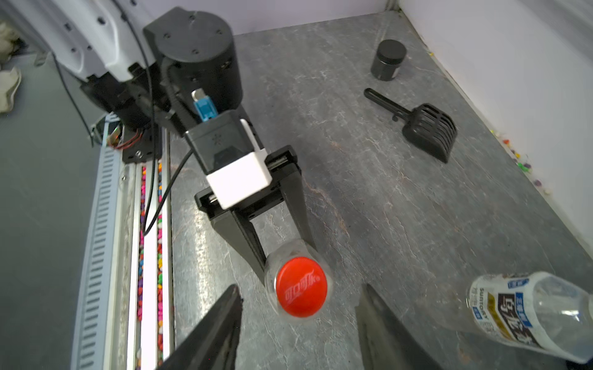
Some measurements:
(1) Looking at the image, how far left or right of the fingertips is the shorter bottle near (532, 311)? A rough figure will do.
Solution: 8 in right
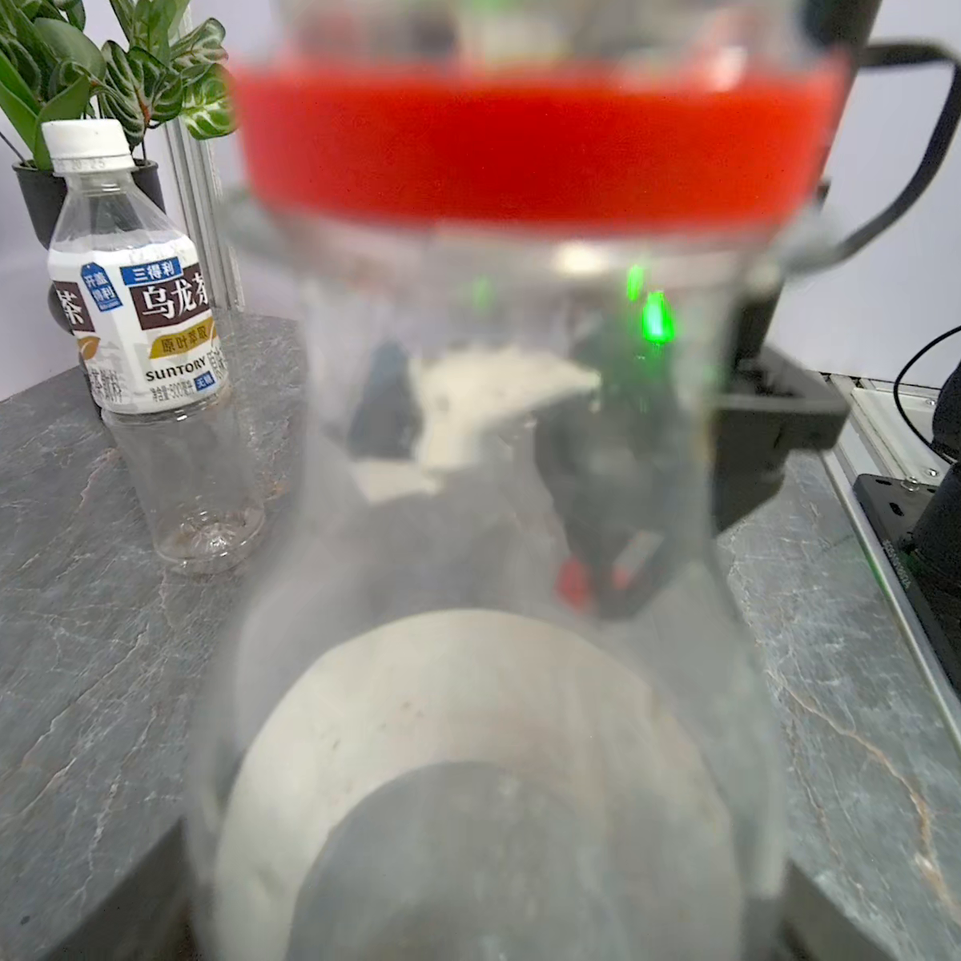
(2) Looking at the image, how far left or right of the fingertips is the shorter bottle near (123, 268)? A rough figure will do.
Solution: 6 in left
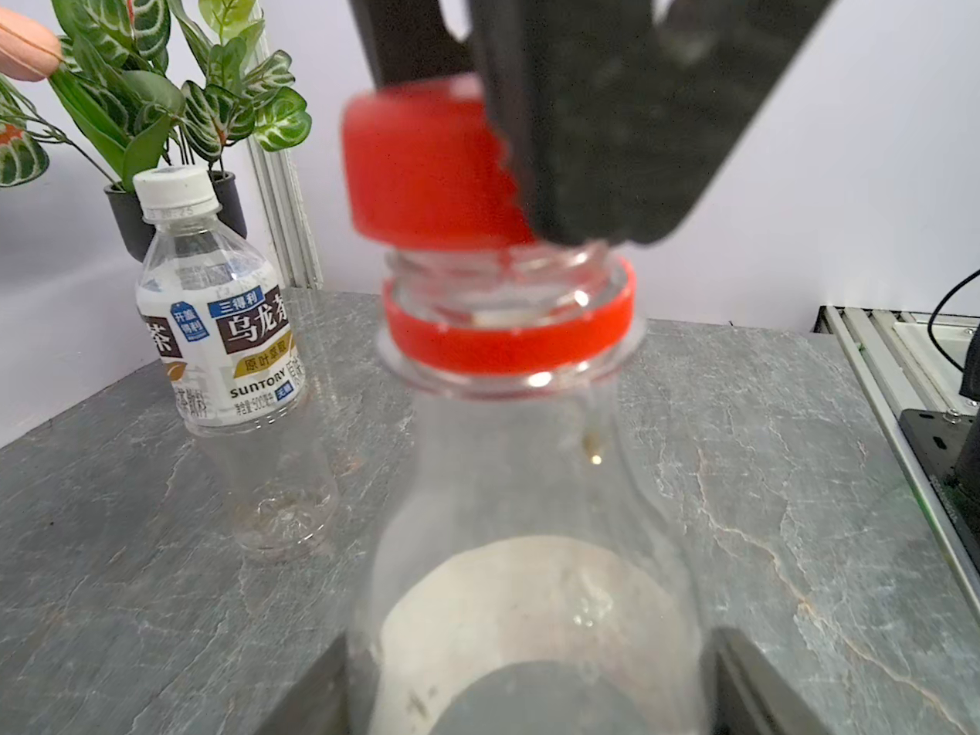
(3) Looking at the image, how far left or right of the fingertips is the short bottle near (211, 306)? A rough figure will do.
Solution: 6 in left
